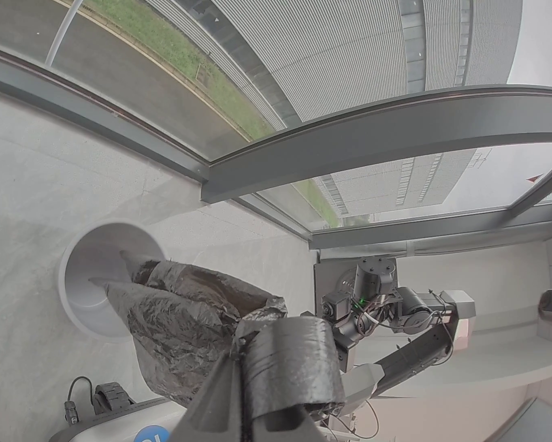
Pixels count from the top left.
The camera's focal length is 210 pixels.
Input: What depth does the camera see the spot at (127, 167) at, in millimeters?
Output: 562 mm, roughly.
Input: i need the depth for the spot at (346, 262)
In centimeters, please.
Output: About 214.1 cm.
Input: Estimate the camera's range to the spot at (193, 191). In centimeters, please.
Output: 82.2 cm.
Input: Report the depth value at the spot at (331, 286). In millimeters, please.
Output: 2148 mm, roughly.
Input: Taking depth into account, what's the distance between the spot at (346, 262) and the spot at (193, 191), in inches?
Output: 70.3 in or so.
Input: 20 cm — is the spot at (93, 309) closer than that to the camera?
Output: Nope.
